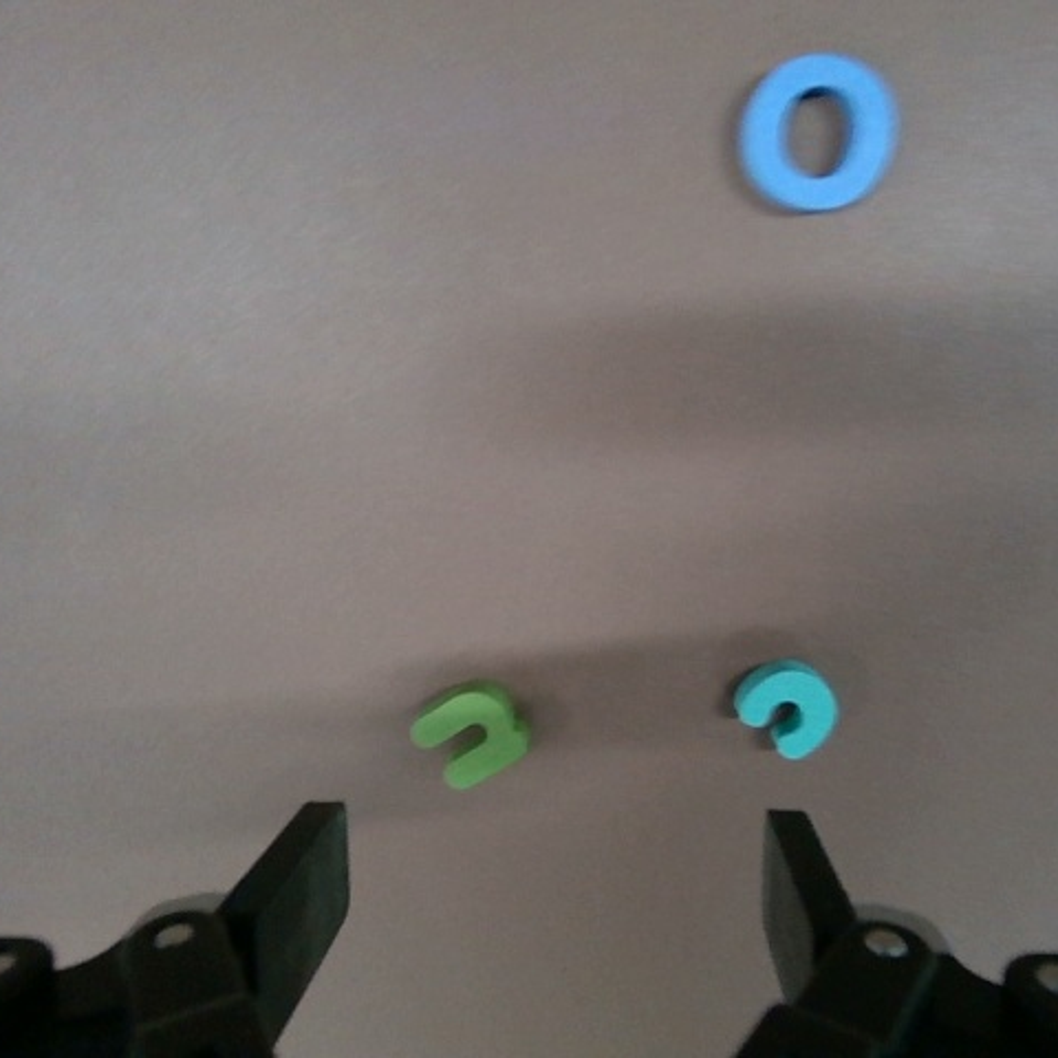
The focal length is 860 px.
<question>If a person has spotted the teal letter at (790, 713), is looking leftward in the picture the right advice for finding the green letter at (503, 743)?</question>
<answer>yes</answer>
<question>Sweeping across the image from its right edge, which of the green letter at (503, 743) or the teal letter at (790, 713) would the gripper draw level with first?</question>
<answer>the teal letter</answer>
